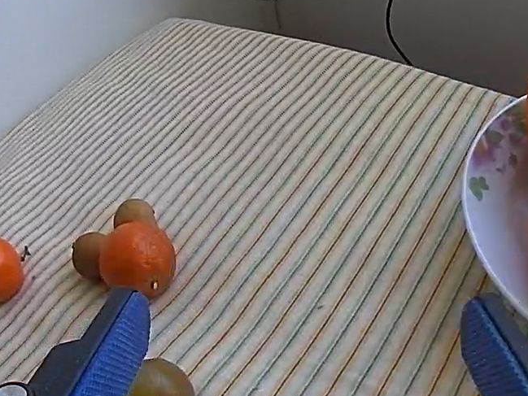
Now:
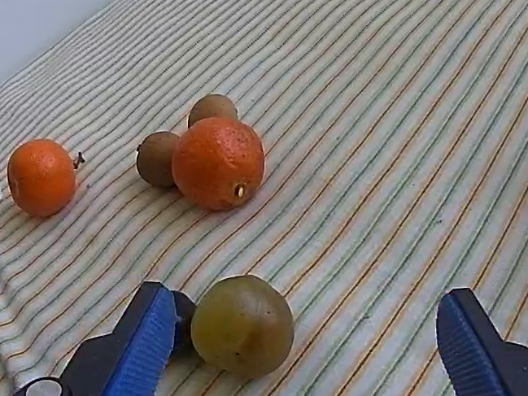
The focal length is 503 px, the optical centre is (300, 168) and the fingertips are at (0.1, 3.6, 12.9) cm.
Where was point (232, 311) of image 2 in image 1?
[143, 386]
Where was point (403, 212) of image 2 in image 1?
[290, 299]
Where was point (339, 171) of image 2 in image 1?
[239, 264]
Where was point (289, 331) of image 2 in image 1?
out of view
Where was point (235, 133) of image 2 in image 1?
[148, 238]
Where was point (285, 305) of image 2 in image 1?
[187, 381]
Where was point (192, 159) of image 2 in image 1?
[114, 260]
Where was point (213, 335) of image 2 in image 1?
out of view
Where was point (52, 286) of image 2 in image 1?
[8, 363]
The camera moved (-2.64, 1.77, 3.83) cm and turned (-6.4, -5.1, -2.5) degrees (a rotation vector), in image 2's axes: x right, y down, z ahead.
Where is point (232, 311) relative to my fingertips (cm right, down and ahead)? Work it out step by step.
Same point in image 1: (143, 386)
Lens distortion: too large to triangulate
Depth ≈ 14.2 cm
Right of the camera ≈ -2.0 cm
Down from the camera ≈ 4.2 cm
From the fingertips = (right, down, depth) − fingertips = (-2.0, 4.2, 14.2) − (0.1, 3.6, 12.9) = (-2.1, 0.6, 1.3) cm
Would closing now pinch that exact spot? maybe
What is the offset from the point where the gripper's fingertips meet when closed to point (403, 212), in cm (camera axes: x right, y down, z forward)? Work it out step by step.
Same point in image 1: (290, 299)
Lens distortion: small
Corrected for the turn = (290, 299) rotated by (6.4, 5.1, 2.5) degrees = (330, 241)
Disparity in x = 330 − 403 = -73 px
Pixels from centre = 330 − 300 = 30 px
Depth = (focal length × move right − pixels from centre × move ahead) / disparity = (503 × (-2.64) − 30 × 3.83) / (-73) = (-1327.92 − 114.9) / (-73) = -1442.82 / (-73) = 19.8 cm
Right of the camera = (x − centre x) × depth / focal length = (403 − 300) × 19.8 / 503 = 4.1 cm
Down from the camera = (y − centre y) × depth / focal length = (212 − 168) × 19.8 / 503 = 1.7 cm
From the fingertips = (right, down, depth) − fingertips = (4.1, 1.7, 19.8) − (0.1, 3.6, 12.9) = (4.0, -1.9, 6.9) cm
Would closing now pinch that exact spot? no
